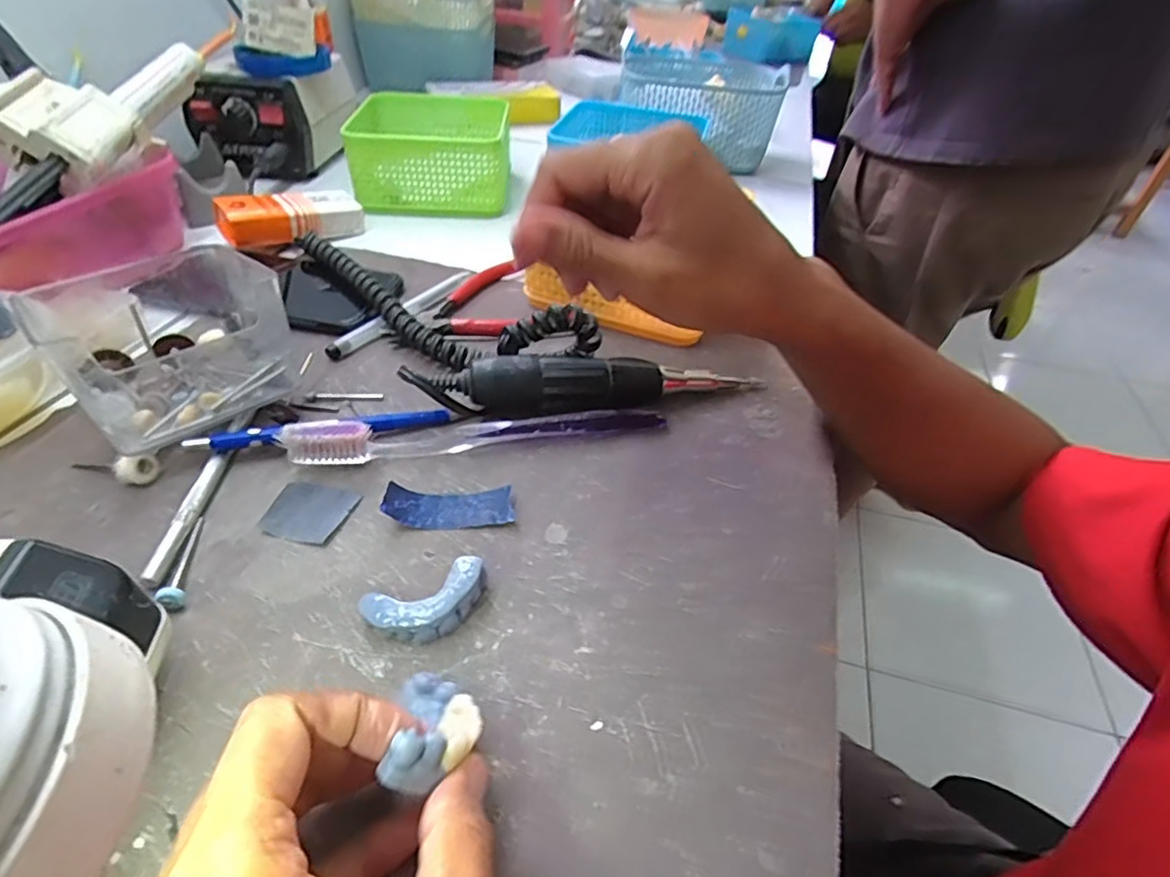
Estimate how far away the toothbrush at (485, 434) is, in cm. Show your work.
Edge pixels: (279, 441), (661, 427)
Actual size across the view ≈ 19.3 cm
Size in pixels = √((661 − 279)² + (441 − 427)²) = 382 px
Focal length ≈ 610 px
Depth = focal length × actual size / size in pixels = 610 × 19.3 / 382 = 30.8 cm
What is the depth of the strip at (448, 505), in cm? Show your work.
Edge pixels: (380, 506), (515, 512)
Actual size across the view ≈ 6.2 cm
Size in pixels = √((515 − 380)² + (512 − 506)²) = 135 px
Depth = focal length × actual size / size in pixels = 610 × 6.2 / 135 = 28.0 cm
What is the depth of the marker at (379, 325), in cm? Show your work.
Edge pixels: (326, 354), (471, 275)
Actual size across the view ≈ 10.8 cm
Size in pixels = √((471 − 326)² + (354 − 275)²) = 165 px
Depth = focal length × actual size / size in pixels = 610 × 10.8 / 165 = 39.9 cm
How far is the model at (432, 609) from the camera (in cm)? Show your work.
Edge pixels: (363, 620), (486, 571)
Actual size across the view ≈ 5.1 cm
Size in pixels = √((486 − 363)² + (620 − 571)²) = 132 px
Depth = focal length × actual size / size in pixels = 610 × 5.1 / 132 = 23.6 cm
